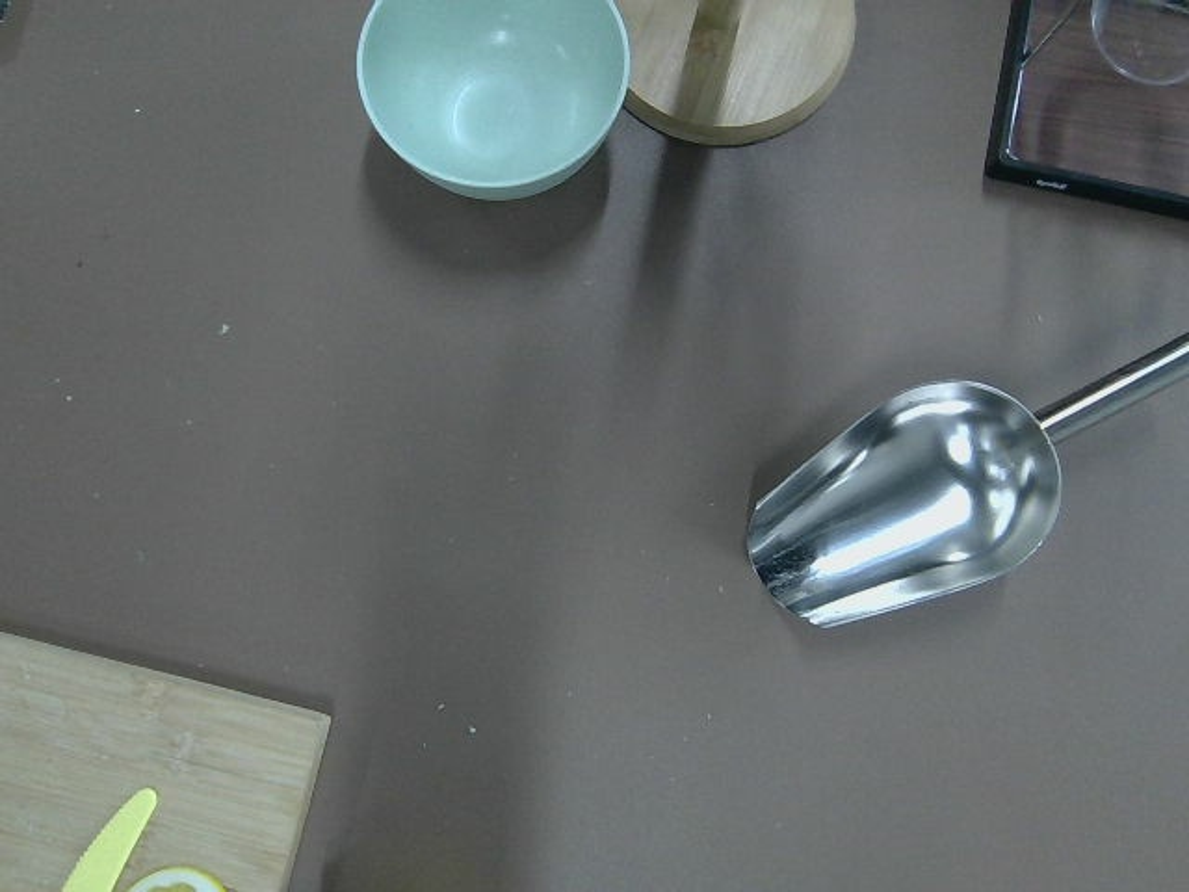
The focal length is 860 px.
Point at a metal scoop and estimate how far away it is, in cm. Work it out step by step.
Pixel: (935, 497)
Endpoints: (947, 381), (1010, 567)
Span in pixels = √((1010 − 947)² + (567 − 381)²) = 196 px
True span ≈ 9.3 cm
Depth = focal length × true span ÷ span in pixels = 860 × 9.3 ÷ 196 = 40.8 cm
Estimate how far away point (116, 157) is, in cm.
47.8
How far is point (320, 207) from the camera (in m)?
0.47
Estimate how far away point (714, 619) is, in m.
0.44
